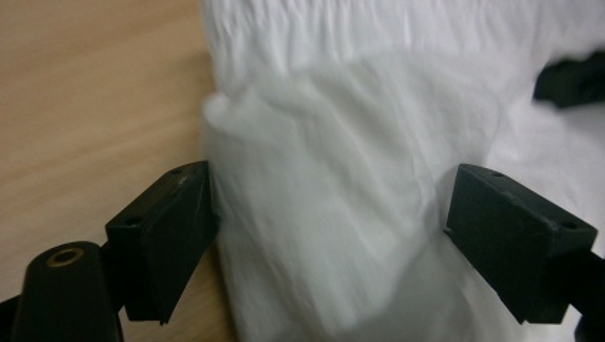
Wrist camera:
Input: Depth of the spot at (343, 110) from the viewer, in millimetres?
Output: Around 145 millimetres.
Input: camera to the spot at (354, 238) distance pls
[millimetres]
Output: Around 109 millimetres.
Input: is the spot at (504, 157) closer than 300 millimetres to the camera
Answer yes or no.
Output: Yes.
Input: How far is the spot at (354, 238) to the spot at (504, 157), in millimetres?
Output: Around 98 millimetres.
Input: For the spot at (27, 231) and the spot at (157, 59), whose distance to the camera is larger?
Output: The spot at (157, 59).
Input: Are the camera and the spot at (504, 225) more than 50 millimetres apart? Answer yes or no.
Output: Yes.
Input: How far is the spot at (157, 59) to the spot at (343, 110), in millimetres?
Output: Around 86 millimetres.
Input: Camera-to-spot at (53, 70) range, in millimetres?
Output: Around 127 millimetres.
